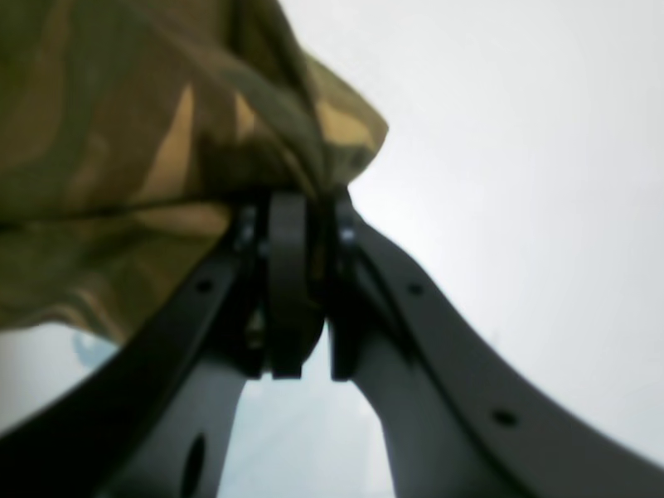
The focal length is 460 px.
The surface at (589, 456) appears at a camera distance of 2.1 in.
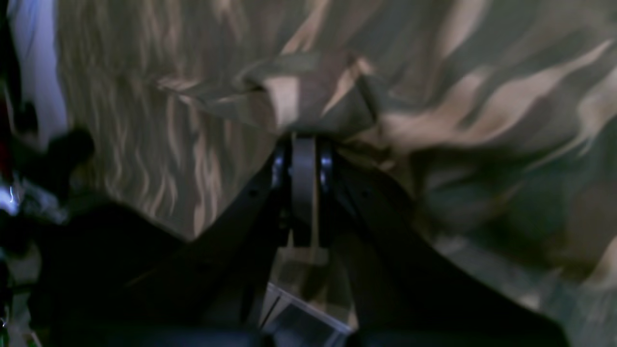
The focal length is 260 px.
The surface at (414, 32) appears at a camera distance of 4.3 in.
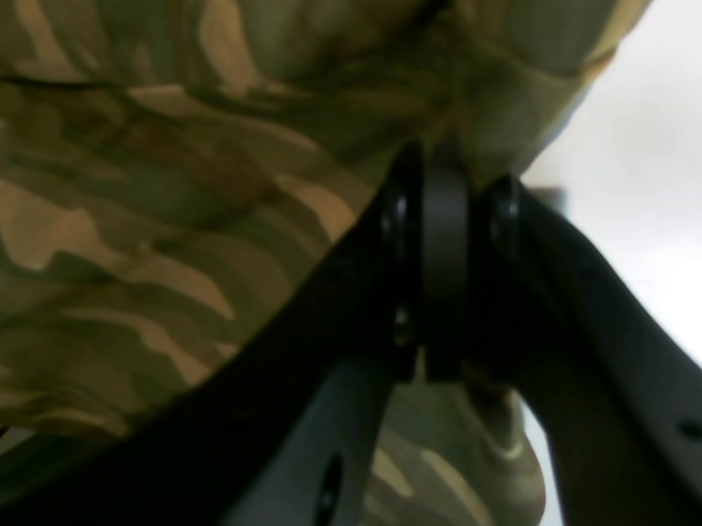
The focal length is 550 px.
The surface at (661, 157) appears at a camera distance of 4.3 in.
